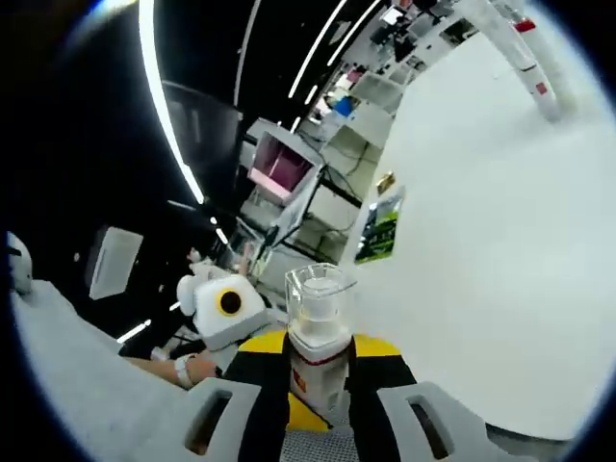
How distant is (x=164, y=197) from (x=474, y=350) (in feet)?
11.413

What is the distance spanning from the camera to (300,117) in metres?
4.882

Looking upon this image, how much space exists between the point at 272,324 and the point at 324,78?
240.51 inches

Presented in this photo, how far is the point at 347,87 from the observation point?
14.026 ft

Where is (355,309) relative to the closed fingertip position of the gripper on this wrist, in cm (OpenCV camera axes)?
(4.8, 6.1, 20.3)

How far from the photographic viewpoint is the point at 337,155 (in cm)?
337.7

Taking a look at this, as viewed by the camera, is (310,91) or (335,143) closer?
(335,143)

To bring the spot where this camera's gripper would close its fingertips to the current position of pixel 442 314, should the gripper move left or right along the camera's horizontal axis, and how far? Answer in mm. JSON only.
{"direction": "right", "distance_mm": 120}

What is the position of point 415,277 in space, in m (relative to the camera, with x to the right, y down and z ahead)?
(0.126, 0.049, 0.250)

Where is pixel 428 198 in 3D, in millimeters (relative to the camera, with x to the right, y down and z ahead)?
(178, -70, 298)

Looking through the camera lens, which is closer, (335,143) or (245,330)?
(245,330)

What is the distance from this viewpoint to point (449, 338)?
0.158 metres

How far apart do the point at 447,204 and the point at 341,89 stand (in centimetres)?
568.8

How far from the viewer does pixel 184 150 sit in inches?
27.49

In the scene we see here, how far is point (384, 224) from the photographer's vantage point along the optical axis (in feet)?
1.247

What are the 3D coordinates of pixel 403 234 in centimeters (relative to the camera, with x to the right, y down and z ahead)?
(13.7, -1.1, 31.7)

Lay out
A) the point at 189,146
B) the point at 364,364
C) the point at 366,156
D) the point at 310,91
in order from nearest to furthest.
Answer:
the point at 364,364 → the point at 189,146 → the point at 366,156 → the point at 310,91

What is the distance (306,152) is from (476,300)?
0.637 metres

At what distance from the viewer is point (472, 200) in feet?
0.690

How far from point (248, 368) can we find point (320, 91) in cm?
608.8

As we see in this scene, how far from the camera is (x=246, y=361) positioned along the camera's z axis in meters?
0.071

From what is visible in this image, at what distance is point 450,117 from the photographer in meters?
0.322

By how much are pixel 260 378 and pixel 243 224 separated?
130.7 cm

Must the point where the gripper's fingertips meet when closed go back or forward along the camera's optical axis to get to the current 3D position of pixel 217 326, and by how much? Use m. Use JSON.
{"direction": "forward", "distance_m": 0.027}

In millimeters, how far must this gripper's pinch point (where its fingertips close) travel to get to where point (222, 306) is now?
106

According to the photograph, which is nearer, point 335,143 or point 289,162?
point 289,162

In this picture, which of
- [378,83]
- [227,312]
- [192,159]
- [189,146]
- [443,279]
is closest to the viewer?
[227,312]
